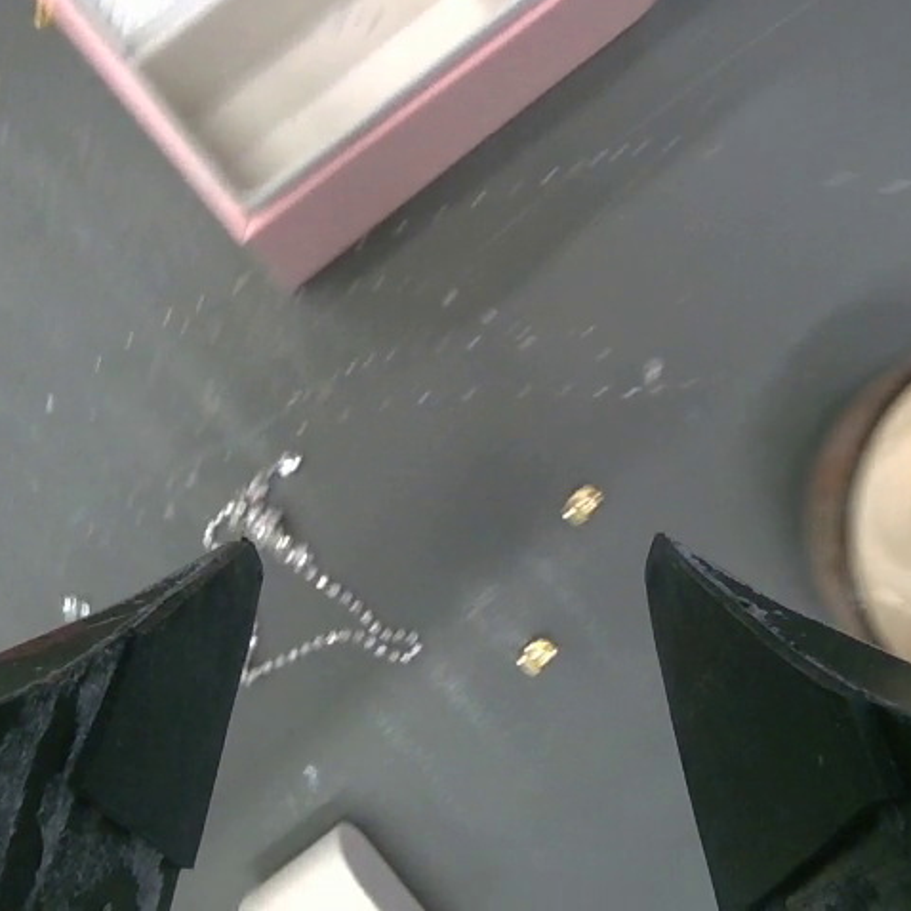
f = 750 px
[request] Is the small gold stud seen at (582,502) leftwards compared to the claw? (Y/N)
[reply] N
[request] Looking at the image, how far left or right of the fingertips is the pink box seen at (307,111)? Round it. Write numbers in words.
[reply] left two inches
